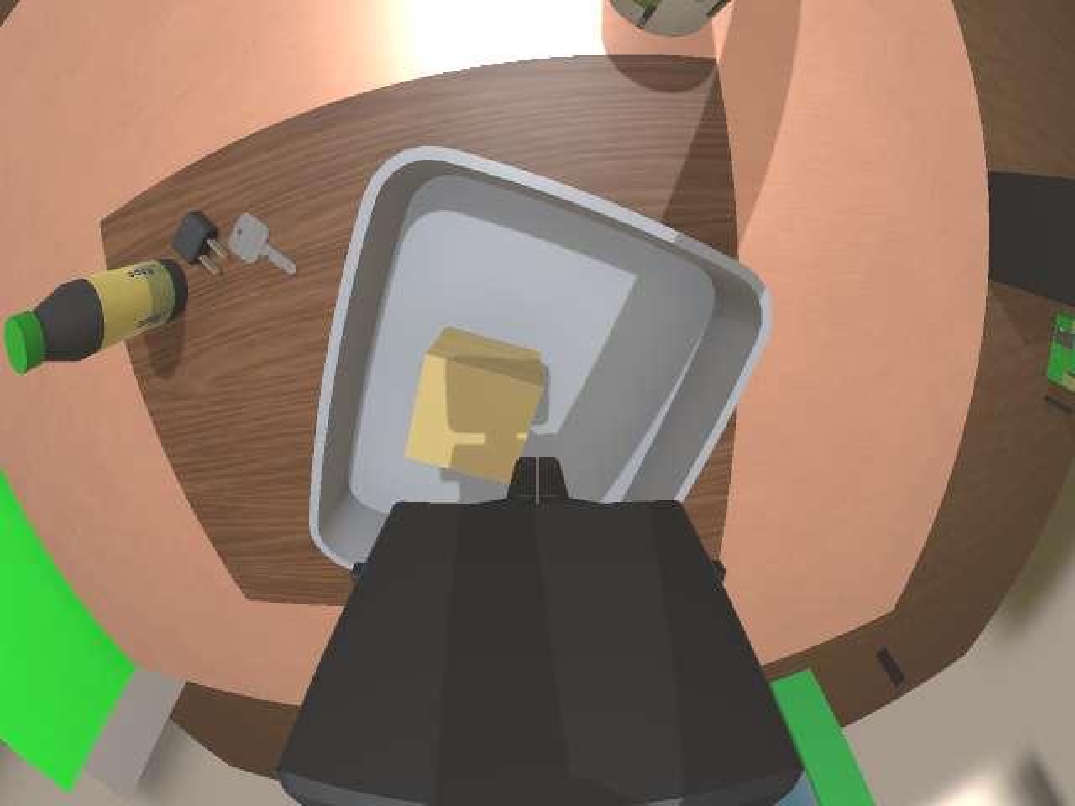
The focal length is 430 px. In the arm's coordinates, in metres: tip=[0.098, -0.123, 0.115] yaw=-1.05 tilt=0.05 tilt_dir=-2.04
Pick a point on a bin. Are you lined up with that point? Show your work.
Bin: pixel (541, 289)
Spot straight below the gripper: (533, 415)
Error right in the image ~ 0.006 m
Error up in the image ~ 0.051 m
Image right, in the arm's axes = (cos(yaw), sin(yaw)) = (cos(-1.05), sin(-1.05)) = (0.498, -0.867)
Image up, in the arm's axes = (-sin(yaw), cos(yaw)) = (0.867, 0.498)
Move = error right * image right + error up * image up = 0.006 * (0.498, -0.867) + 0.051 * (0.867, 0.498) = (0.047, 0.020) m
Goal = tip + move = (0.098, -0.123) + (0.047, 0.020) = (0.145, -0.103) m
Length of the move = sqrt(0.047**2 + 0.020**2) = 0.051 m
Lined up (within 0.02 m)? 0.051 >= 0.02, so no
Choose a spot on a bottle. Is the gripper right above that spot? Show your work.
Bottle: pixel (96, 313)
Spot straight below the gripper: (533, 415)
Error right in the image ~ -0.235 m
Error up in the image ~ 0.074 m
Image right, in the arm's axes = (cos(yaw), sin(yaw)) = (cos(-1.05), sin(-1.05)) = (0.498, -0.867)
Image up, in the arm's axes = (-sin(yaw), cos(yaw)) = (0.867, 0.498)
Move = error right * image right + error up * image up = -0.235 * (0.498, -0.867) + 0.074 * (0.867, 0.498) = (-0.053, 0.241) m
Goal = tip + move = (0.098, -0.123) + (-0.053, 0.241) = (0.045, 0.118) m
Length of the move = sqrt((-0.053)**2 + 0.241**2) = 0.247 m
Lined up (within 0.02 m)? 0.247 >= 0.02, so no
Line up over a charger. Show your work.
Charger: pixel (197, 240)
Spot straight below the gripper: (533, 415)
Error right in the image ~ -0.205 m
Error up in the image ~ 0.100 m
Image right, in the arm's axes = (cos(yaw), sin(yaw)) = (cos(-1.05), sin(-1.05)) = (0.498, -0.867)
Image up, in the arm's axes = (-sin(yaw), cos(yaw)) = (0.867, 0.498)
Move = error right * image right + error up * image up = -0.205 * (0.498, -0.867) + 0.100 * (0.867, 0.498) = (-0.015, 0.228) m
Goal = tip + move = (0.098, -0.123) + (-0.015, 0.228) = (0.083, 0.105) m
Length of the move = sqrt((-0.015)**2 + 0.228**2) = 0.228 m
Lined up already (within 0.02 m)? 0.228 >= 0.02, so no
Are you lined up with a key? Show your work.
Key: pixel (257, 242)
Spot straight below the gripper: (533, 415)
Error right in the image ~ -0.165 m
Error up in the image ~ 0.091 m
Image right, in the arm's axes = (cos(yaw), sin(yaw)) = (cos(-1.05), sin(-1.05)) = (0.498, -0.867)
Image up, in the arm's axes = (-sin(yaw), cos(yaw)) = (0.867, 0.498)
Move = error right * image right + error up * image up = -0.165 * (0.498, -0.867) + 0.091 * (0.867, 0.498) = (-0.003, 0.188) m
Goal = tip + move = (0.098, -0.123) + (-0.003, 0.188) = (0.095, 0.065) m
Length of the move = sqrt((-0.003)**2 + 0.188**2) = 0.188 m
Lined up (within 0.02 m)? 0.188 >= 0.02, so no
